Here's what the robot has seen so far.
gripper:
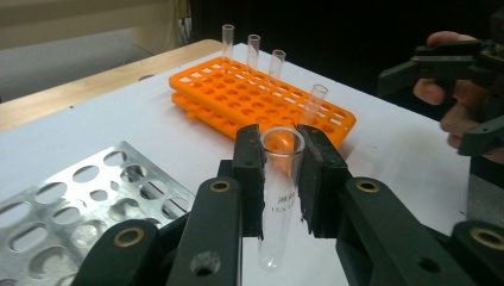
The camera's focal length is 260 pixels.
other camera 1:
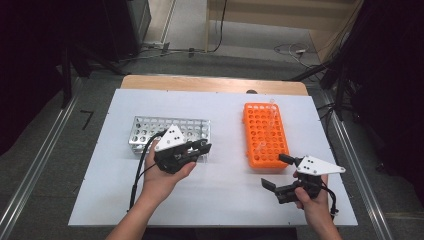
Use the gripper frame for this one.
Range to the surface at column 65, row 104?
Estimated at 39.8cm.
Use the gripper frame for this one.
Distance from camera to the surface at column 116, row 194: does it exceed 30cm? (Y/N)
N.
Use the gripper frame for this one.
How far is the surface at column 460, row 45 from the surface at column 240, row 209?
Approximately 29.5cm.
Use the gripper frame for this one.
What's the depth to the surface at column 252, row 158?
The depth is 8.2cm.
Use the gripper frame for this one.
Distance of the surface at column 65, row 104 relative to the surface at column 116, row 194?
roughly 30.7cm
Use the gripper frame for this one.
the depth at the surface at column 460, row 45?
I'd say 24.7cm.
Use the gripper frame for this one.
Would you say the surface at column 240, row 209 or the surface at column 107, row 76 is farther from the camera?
The surface at column 107, row 76 sits farther back.
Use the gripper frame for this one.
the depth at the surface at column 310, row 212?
It's roughly 8.5cm from the lens.
